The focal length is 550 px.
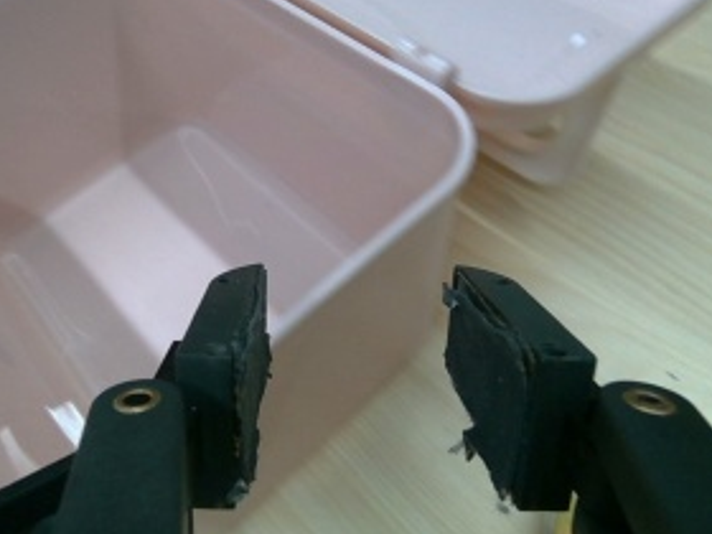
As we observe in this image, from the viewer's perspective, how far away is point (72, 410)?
24.9cm

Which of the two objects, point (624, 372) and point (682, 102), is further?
point (682, 102)

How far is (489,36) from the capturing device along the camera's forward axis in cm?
23.0

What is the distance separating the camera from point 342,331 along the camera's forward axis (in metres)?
0.16

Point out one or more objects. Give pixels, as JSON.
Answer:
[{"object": "box", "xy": [451, 141]}]

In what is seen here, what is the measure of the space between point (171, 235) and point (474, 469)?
19.2 cm

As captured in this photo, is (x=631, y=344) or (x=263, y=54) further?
(x=631, y=344)

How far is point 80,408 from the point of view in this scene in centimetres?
25.0

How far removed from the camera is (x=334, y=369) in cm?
18.4

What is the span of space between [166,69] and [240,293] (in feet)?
0.80

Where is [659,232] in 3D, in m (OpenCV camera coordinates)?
(0.148, -0.017, 0.284)

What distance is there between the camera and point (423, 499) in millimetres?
225

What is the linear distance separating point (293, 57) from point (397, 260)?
0.10m

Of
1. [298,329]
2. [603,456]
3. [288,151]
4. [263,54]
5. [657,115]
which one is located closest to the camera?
[603,456]

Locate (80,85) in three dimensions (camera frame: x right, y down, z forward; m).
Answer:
(-0.141, -0.093, 0.270)

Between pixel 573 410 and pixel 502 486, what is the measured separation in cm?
1.5

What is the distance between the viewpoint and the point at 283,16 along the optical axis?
195 millimetres

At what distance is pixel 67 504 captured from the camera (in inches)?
1.99
